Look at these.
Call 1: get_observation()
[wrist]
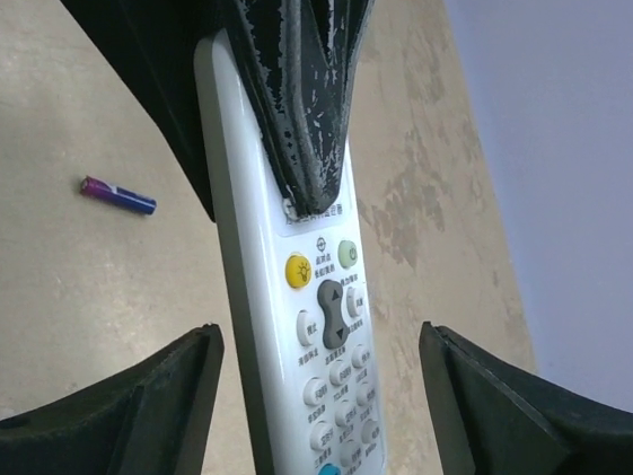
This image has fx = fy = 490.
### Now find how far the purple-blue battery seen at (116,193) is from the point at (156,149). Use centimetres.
4.7 centimeters

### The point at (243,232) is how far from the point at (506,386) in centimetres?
6.2 centimeters

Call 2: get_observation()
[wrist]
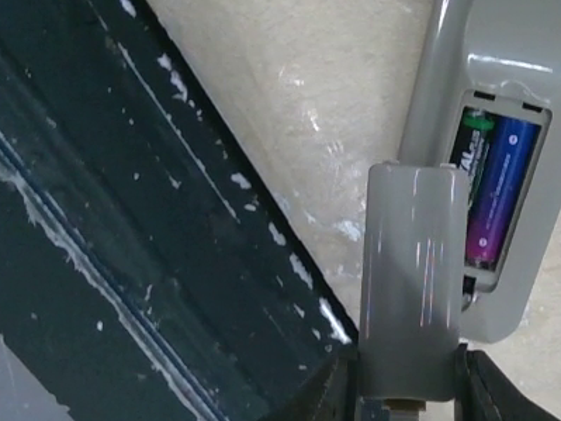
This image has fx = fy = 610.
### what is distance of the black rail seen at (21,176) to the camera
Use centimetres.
21.1 centimeters

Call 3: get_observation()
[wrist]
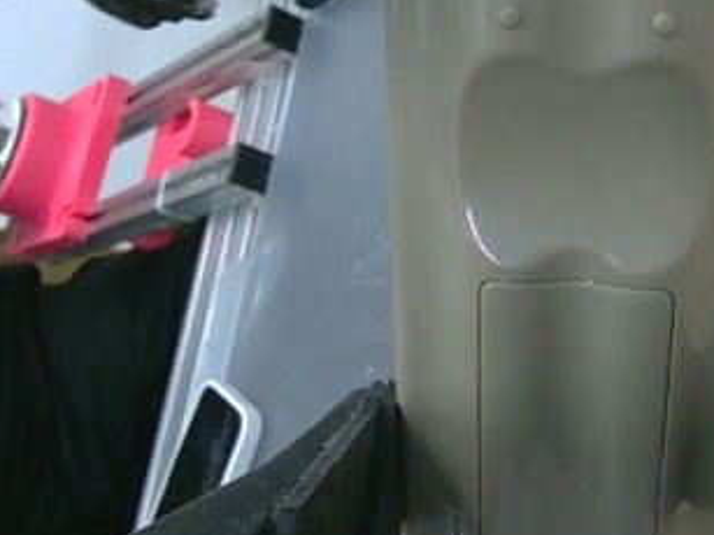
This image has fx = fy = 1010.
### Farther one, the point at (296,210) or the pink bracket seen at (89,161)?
the pink bracket seen at (89,161)

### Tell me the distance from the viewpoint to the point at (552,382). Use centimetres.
12.5 centimeters

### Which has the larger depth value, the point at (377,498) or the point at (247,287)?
the point at (247,287)

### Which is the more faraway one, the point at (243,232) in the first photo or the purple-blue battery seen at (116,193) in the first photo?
the purple-blue battery seen at (116,193) in the first photo

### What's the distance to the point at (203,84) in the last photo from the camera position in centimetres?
83.0 centimeters

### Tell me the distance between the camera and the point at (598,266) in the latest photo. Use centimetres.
11.7 centimeters

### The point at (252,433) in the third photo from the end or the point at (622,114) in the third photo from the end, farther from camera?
the point at (622,114) in the third photo from the end

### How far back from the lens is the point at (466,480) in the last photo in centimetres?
13.5 centimeters

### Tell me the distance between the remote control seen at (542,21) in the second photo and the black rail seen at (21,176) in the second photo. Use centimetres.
16.2 centimeters

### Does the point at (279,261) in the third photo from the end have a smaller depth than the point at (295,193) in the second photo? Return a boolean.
true

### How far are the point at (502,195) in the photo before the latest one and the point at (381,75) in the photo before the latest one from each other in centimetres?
4.9 centimeters

